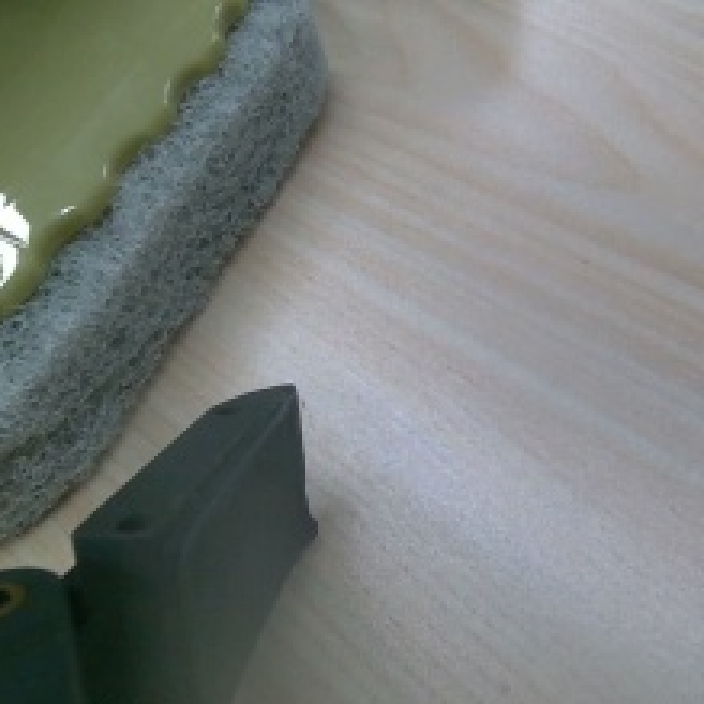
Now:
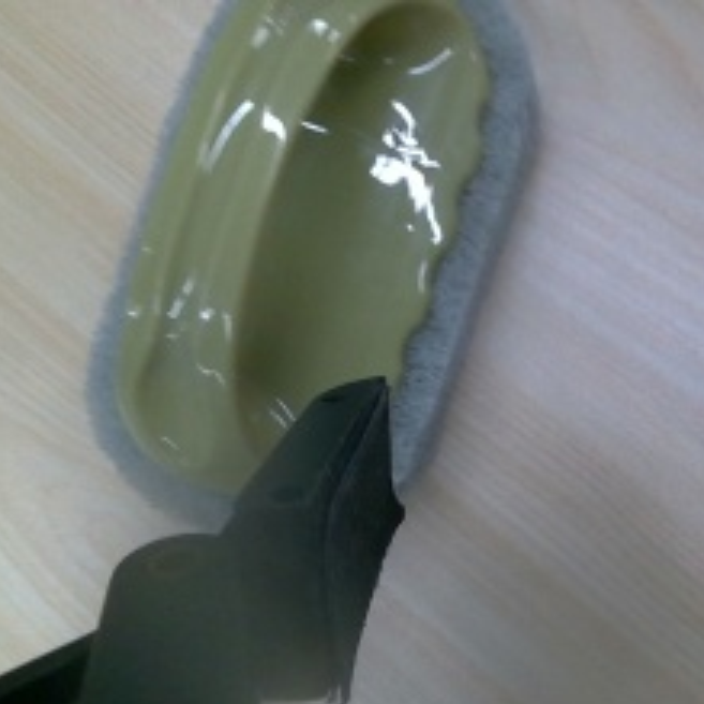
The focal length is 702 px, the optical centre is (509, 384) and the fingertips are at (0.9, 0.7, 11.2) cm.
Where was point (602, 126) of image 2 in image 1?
[404, 106]
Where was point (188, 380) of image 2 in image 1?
out of view
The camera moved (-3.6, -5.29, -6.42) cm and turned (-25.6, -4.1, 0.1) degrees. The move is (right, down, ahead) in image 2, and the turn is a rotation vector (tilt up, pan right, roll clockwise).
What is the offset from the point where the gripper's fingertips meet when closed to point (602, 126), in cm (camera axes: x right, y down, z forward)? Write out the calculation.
In image 1: (404, 106)
Lens distortion: small
Without the rotation = (404, 106) rotated by (25.6, 4.1, -0.1) degrees = (426, -368)
Disparity in y = -368 - 126 = -494 px
Pixels from centre = -368 - 384 = -752 px
Depth = (focal length * move down - pixels from centre * move ahead) / disparity = (702 * (-5.29) - (-752) * (-6.42)) / (-494) = (-3713.58 - 4827.84) / (-494) = -8541.42 / (-494) = 17.3 cm
Right of the camera = (x - centre x) * depth / focal length = (602 - 509) * 17.3 / 702 = 2.3 cm
Down from the camera = (y - centre y) * depth / focal length = (126 - 384) * 17.3 / 702 = -6.4 cm
From the fingertips = (right, down, depth) - fingertips = (2.3, -6.4, 17.3) - (0.9, 0.7, 11.2) = (1.4, -7.1, 6.1) cm
Between the fingers? no
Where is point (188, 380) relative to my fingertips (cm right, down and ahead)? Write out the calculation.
In image 1: out of view, so can't triangulate
Depth by eye: about 13.7 cm
Right of the camera = (x - centre x) * depth / focal length = (188 - 509) * 13.7 / 702 = -6.3 cm
Down from the camera = (y - centre y) * depth / focal length = (380 - 384) * 13.7 / 702 = -0.1 cm
From the fingertips = (right, down, depth) - fingertips = (-6.3, -0.1, 13.7) - (0.9, 0.7, 11.2) = (-7.2, -0.8, 2.5) cm
Between the fingers? no
